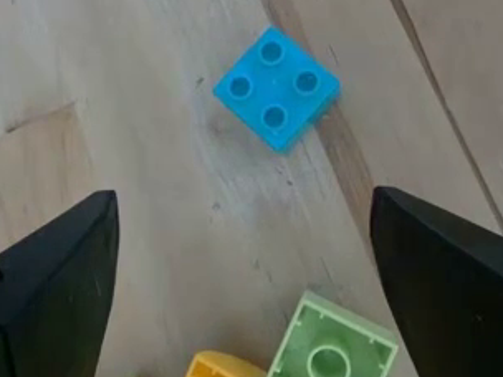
- To shove the green block at pixel 333,361 toward the middle of the image, which side of it do you press on, right or left? Return JSON.
- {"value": "right"}
- Assuming grippers parked at each side edge of the image and the closer one picks things up, will the right gripper pick up the green block at pixel 333,361? Return JSON.
- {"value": "yes"}
